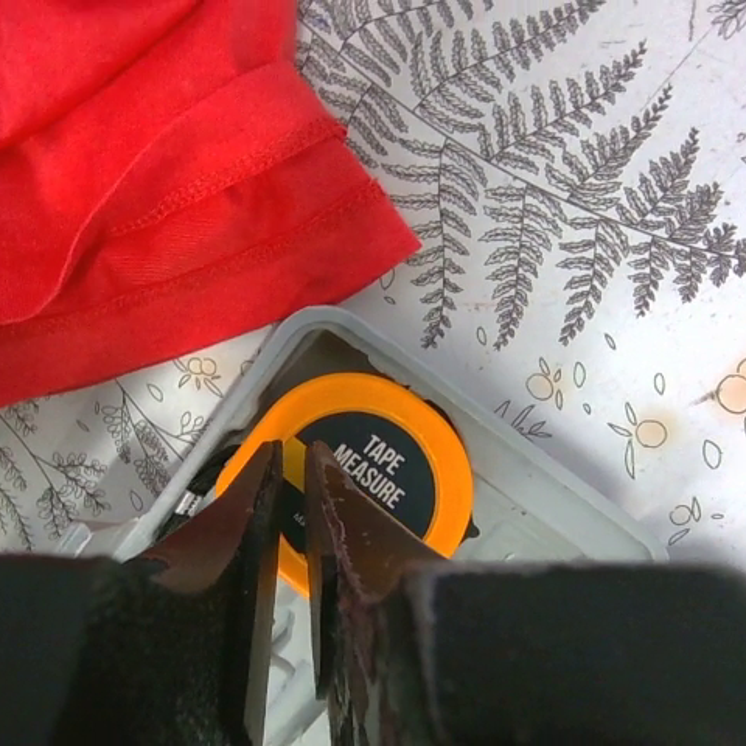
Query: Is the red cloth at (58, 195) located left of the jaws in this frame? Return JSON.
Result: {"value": true}
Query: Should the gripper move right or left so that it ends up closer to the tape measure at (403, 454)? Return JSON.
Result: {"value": "right"}
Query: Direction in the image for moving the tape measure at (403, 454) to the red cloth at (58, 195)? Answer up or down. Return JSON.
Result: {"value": "up"}
